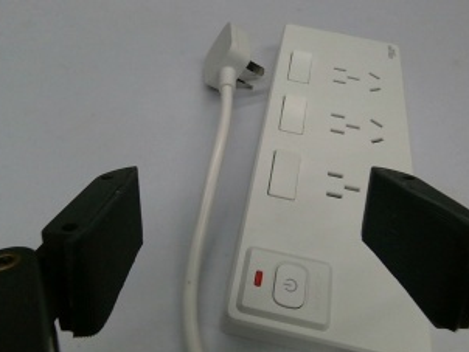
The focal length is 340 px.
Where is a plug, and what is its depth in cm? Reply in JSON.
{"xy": [227, 55], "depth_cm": 21.4}
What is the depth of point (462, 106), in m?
0.254
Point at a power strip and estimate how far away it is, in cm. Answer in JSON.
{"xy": [319, 301], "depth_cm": 14.2}
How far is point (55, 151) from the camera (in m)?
0.205
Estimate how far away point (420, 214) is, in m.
0.083
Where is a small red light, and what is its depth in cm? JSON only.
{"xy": [260, 273], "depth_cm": 14.6}
